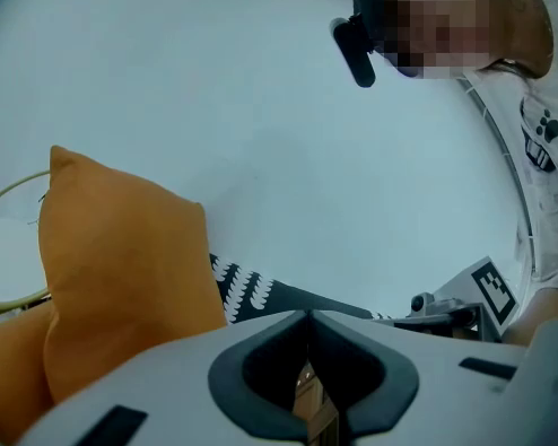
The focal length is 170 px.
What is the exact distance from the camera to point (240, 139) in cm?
58.8

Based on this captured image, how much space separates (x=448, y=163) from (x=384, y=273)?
964 millimetres

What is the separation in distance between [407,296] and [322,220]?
0.585 m

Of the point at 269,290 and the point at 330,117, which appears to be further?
the point at 330,117

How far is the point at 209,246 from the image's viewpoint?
54.4cm

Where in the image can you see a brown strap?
(315, 421)

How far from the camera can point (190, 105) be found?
56.6cm

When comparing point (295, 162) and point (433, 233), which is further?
point (433, 233)

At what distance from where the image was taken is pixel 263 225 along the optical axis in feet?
1.888

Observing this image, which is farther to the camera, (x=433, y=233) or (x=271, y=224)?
(x=433, y=233)

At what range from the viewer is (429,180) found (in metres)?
0.740

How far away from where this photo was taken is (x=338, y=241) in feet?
1.998

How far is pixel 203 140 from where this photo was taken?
57.0 centimetres

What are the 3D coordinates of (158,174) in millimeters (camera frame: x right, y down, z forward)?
(-421, -168, 541)

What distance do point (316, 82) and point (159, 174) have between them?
759mm

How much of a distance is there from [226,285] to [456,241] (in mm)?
1356

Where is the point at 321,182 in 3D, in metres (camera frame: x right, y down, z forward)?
(0.156, -0.155, 0.619)

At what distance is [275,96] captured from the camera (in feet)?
2.041
